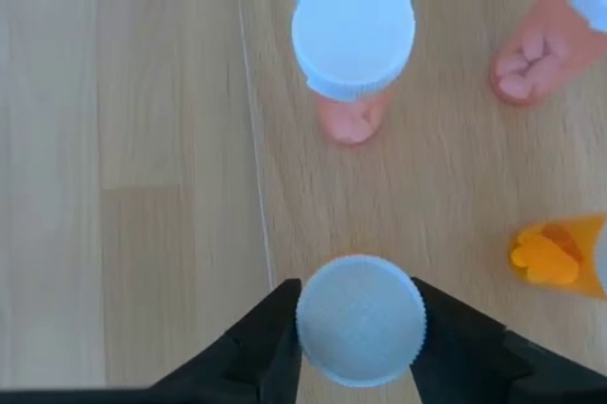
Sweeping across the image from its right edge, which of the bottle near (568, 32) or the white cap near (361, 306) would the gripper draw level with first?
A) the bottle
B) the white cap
A

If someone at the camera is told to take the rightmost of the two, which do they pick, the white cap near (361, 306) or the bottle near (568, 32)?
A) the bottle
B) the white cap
A

